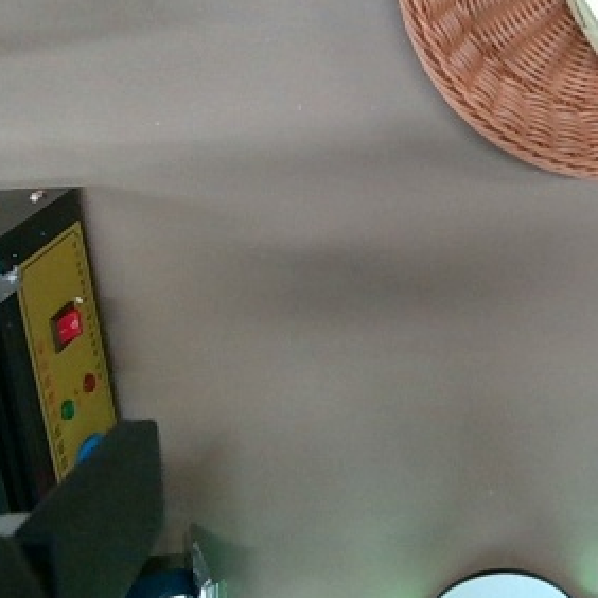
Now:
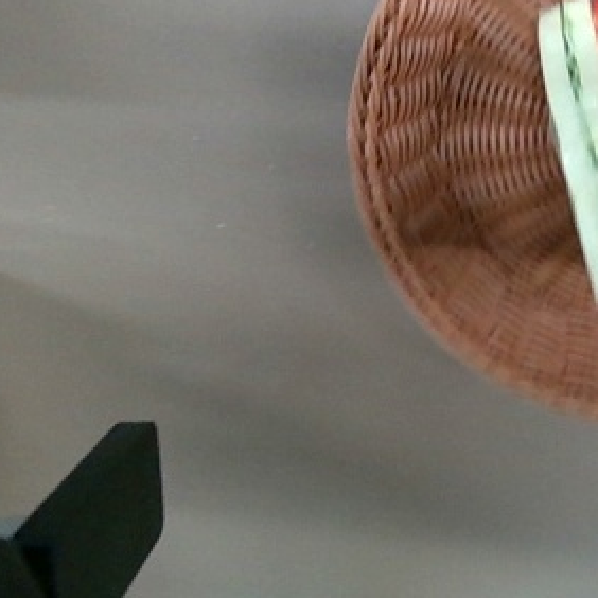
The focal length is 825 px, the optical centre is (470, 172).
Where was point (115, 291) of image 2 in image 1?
[222, 183]
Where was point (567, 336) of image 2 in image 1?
[586, 128]
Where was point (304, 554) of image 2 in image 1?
[411, 375]
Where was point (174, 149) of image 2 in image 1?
[253, 53]
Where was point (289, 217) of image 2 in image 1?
[353, 88]
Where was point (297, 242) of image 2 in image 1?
[363, 108]
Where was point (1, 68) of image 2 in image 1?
[102, 17]
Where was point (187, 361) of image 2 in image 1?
[290, 230]
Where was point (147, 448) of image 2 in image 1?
on the gripper
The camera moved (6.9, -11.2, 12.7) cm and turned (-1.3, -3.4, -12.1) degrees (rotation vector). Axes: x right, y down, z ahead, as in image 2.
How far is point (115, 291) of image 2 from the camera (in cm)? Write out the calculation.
Same point in image 1: (222, 183)
Lens distortion: small
Corrected for the turn = (222, 183) rotated by (1.3, 3.4, 12.1) degrees = (279, 118)
Disparity in y = 118 - 291 = -173 px
Pixels from centre = 118 - 172 = -54 px
Depth = (focal length * move down - pixels from centre * move ahead) / disparity = (825 * (-11.2) - (-54) * 12.7) / (-173) = (-9240 - (-685.8)) / (-173) = -8554.2 / (-173) = 49.4 cm
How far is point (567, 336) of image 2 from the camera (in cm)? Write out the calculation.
Same point in image 1: (586, 128)
Lens distortion: small
Corrected for the turn = (586, 128) rotated by (1.3, 3.4, 12.1) degrees = (645, 140)
Disparity in y = 140 - 336 = -196 px
Pixels from centre = 140 - 172 = -32 px
Depth = (focal length * move down - pixels from centre * move ahead) / disparity = (825 * (-11.2) - (-32) * 12.7) / (-196) = (-9240 - (-406.4)) / (-196) = -8833.6 / (-196) = 45.1 cm
